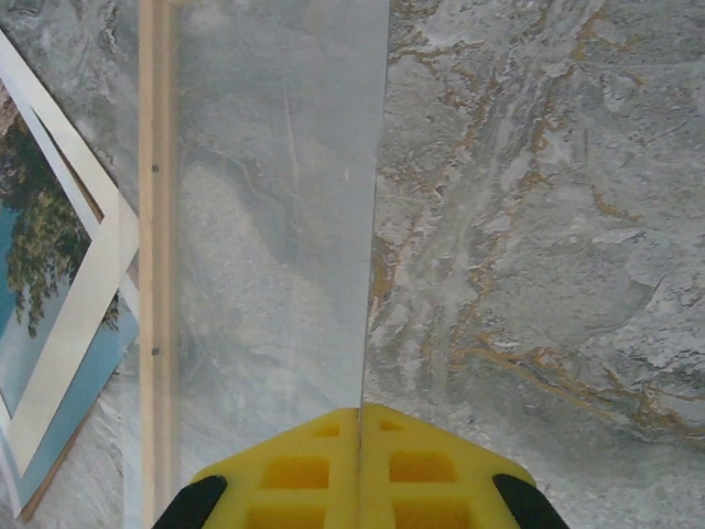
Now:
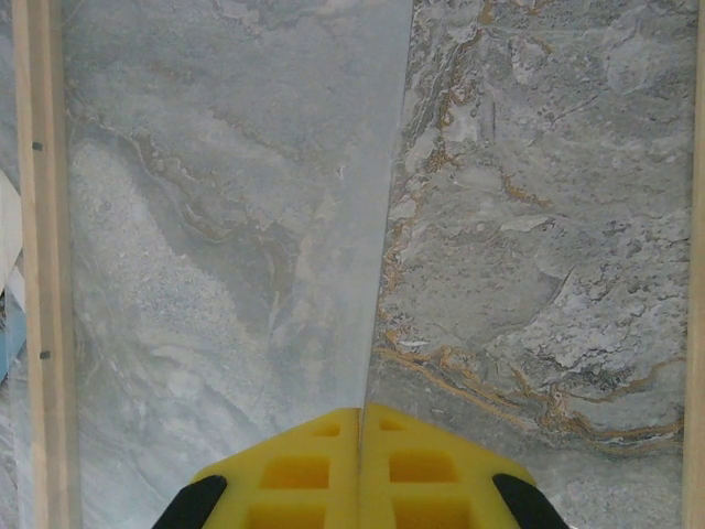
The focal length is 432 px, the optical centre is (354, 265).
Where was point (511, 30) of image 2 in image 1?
[603, 65]
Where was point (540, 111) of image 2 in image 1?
[631, 136]
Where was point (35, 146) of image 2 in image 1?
[154, 168]
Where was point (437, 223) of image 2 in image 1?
[531, 236]
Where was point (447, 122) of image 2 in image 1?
[541, 147]
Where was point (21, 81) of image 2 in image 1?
[140, 112]
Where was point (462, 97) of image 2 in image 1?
[555, 124]
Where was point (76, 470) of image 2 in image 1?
[176, 457]
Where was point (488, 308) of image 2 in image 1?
[580, 312]
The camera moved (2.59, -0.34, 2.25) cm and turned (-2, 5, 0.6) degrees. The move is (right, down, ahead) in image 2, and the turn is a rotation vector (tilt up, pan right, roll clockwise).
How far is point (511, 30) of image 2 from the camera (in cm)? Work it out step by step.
Same point in image 1: (603, 65)
Lens distortion: small
Corrected for the turn = (603, 65) rotated by (2, -5, -0.6) degrees = (557, 53)
Shift in x = 557 − 511 = 46 px
Pixels from centre = 557 − 354 = 203 px
Depth = (focal length × move right − pixels from centre × move ahead) / shift = (432 × 2.59 − 203 × 2.25) / 46 = (1118.88 − 456.75) / 46 = 662.13 / 46 = 14.4 cm
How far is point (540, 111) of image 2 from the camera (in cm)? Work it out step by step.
Same point in image 1: (631, 136)
Lens distortion: small
Corrected for the turn = (631, 136) rotated by (2, -5, -0.6) degrees = (582, 124)
Shift in x = 582 − 540 = 42 px
Pixels from centre = 582 − 354 = 228 px
Depth = (focal length × move right − pixels from centre × move ahead) / shift = (432 × 2.59 − 228 × 2.25) / 42 = (1118.88 − 513) / 42 = 605.88 / 42 = 14.4 cm
